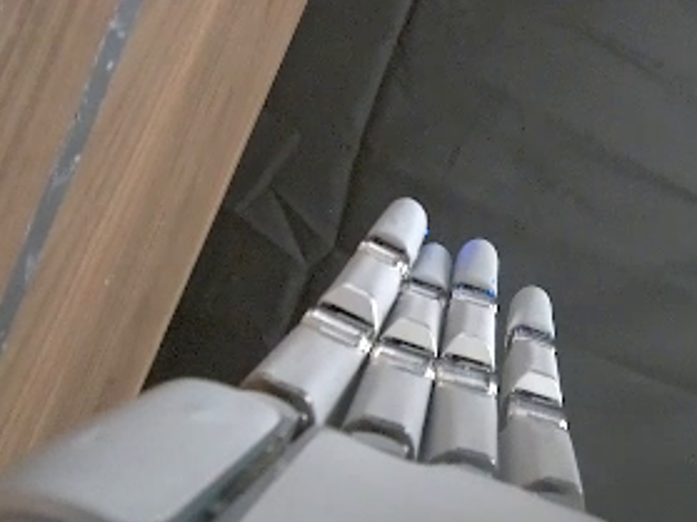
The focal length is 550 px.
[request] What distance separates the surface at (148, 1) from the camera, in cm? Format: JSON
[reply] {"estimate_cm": 33.3}
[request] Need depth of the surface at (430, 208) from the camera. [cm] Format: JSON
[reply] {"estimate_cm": 58.2}
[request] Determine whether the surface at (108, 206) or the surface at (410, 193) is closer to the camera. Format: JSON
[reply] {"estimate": "surface at (108, 206)"}
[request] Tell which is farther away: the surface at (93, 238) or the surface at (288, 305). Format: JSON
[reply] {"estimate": "surface at (288, 305)"}
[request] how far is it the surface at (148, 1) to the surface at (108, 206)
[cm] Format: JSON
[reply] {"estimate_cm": 11.0}
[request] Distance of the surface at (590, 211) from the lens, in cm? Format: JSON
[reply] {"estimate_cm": 57.0}
